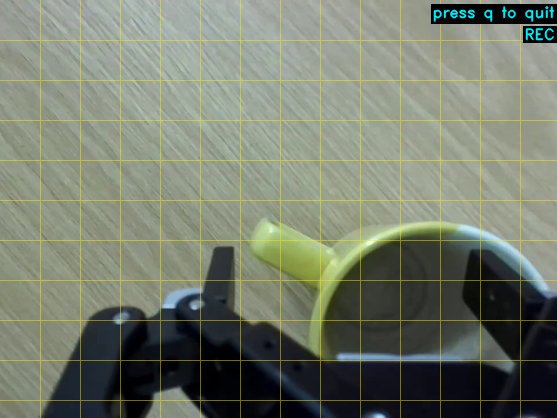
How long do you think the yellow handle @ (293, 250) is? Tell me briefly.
Somewhere around 0.033 metres.

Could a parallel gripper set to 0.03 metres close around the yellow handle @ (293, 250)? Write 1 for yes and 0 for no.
1

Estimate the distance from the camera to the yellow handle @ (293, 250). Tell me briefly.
I'd estimate 0.175 metres.

